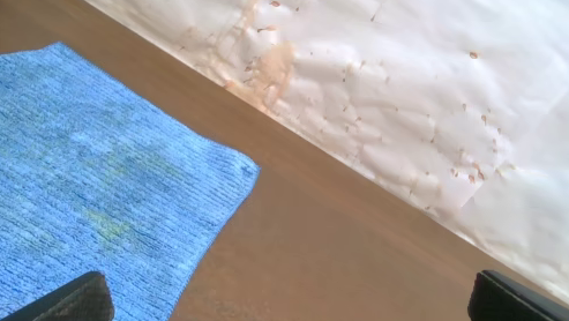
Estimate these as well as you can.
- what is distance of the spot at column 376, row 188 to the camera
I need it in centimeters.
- ~63 centimeters
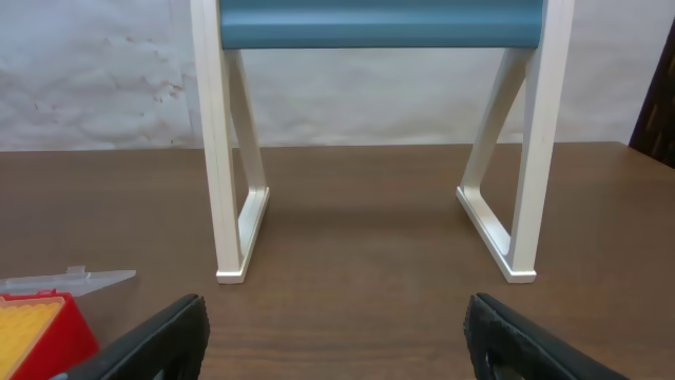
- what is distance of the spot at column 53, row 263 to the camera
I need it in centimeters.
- ~37 centimeters
